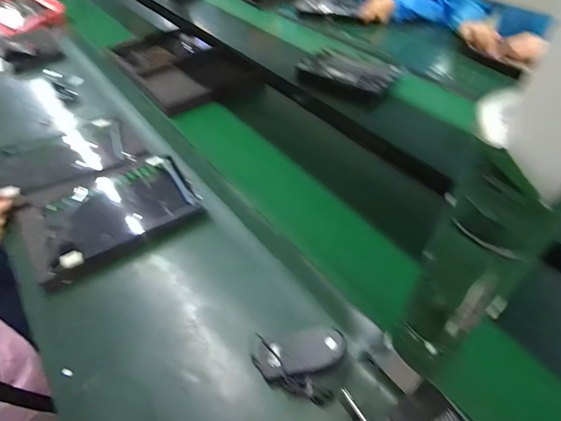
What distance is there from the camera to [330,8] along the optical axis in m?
1.419

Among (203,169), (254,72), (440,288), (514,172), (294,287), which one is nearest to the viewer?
(514,172)

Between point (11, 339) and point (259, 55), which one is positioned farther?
point (259, 55)

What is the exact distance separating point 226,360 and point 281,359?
19.6 centimetres

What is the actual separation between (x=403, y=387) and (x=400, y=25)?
1.232 m

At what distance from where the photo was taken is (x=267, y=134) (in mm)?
972

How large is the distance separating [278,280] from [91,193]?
0.373 m

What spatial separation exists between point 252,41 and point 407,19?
0.626 m

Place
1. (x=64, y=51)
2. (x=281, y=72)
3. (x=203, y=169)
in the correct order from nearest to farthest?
(x=203, y=169)
(x=64, y=51)
(x=281, y=72)

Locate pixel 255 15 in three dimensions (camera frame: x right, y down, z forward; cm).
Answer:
(-10.0, -78.5, 144.7)

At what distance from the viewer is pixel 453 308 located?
26.1 centimetres

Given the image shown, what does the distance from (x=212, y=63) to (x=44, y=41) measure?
1.972ft

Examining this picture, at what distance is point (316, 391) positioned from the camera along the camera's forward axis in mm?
430

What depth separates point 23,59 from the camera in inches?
43.19

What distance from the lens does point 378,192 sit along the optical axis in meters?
0.891

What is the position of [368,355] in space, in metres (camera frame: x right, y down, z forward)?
(0.113, 0.187, 0.459)

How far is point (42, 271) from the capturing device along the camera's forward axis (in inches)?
22.27

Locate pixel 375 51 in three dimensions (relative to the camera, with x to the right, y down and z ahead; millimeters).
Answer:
(353, -587, 1326)

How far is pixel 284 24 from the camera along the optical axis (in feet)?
4.646

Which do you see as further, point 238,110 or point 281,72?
point 281,72

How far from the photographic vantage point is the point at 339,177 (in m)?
0.946

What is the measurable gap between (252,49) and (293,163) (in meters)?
0.812

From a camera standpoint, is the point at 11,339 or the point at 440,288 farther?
the point at 11,339
